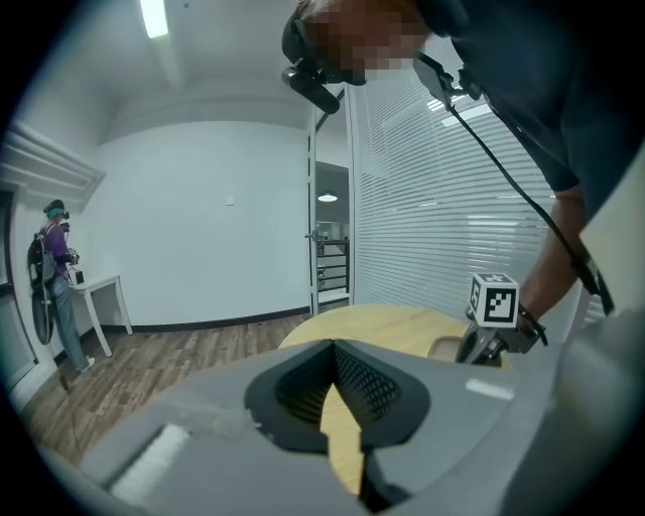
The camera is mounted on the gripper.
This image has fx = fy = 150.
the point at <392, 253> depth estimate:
76 centimeters
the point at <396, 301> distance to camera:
76 centimeters
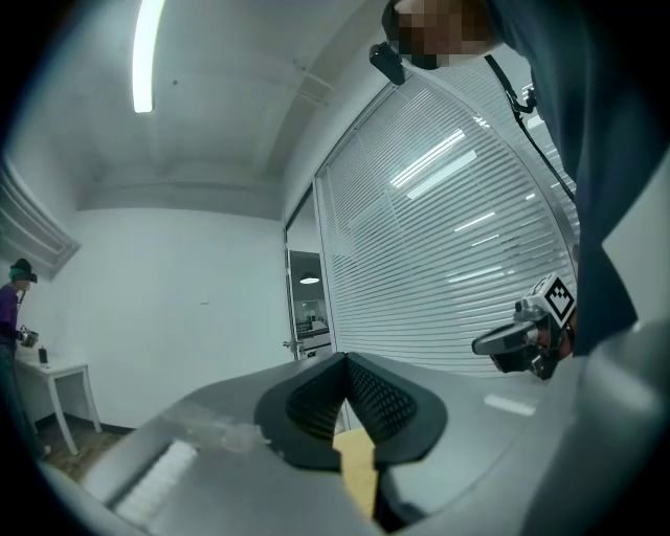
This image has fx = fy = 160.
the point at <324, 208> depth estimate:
114 centimeters
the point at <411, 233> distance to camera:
59 centimeters
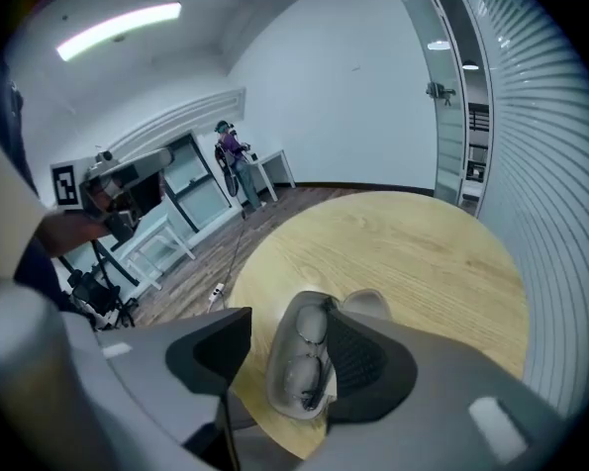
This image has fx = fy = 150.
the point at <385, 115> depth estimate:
110 centimeters
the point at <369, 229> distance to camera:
33 centimeters
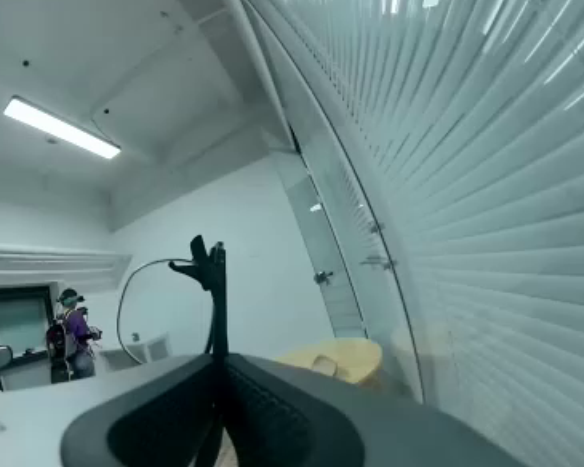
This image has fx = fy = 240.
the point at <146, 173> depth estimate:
305 centimeters
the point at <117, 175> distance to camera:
299 centimeters
